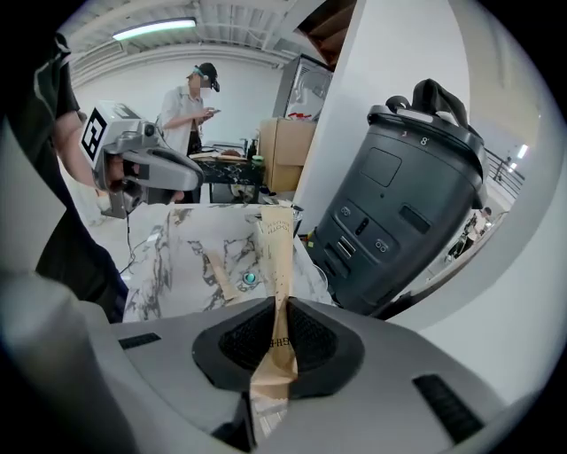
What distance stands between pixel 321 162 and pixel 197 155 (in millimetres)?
774

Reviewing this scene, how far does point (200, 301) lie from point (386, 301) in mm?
779

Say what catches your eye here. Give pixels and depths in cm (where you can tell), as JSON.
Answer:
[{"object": "person", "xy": [191, 103]}, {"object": "black bin", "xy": [400, 213], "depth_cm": 38.4}, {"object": "tan paper-wrapped toothbrush", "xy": [276, 252], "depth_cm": 13.0}, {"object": "teal drain plug", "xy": [250, 278], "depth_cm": 46.4}]

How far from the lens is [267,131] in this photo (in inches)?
30.29

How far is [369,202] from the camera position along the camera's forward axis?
490mm

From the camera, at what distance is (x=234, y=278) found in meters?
0.446

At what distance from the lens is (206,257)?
0.470 meters

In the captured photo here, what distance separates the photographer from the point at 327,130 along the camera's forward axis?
590 millimetres

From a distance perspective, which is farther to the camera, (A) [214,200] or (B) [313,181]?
(A) [214,200]

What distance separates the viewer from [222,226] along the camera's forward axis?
1.680ft

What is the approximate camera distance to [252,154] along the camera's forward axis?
0.944 metres

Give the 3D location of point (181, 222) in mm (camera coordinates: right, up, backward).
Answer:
(-384, 33, -428)

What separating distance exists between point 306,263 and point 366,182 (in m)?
0.430

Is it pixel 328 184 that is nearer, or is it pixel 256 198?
pixel 328 184

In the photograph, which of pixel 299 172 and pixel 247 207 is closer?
pixel 247 207

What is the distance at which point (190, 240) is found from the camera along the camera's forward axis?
495 mm

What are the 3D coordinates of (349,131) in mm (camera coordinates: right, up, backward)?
(373, 566, -614)

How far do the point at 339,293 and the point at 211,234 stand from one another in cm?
70.1
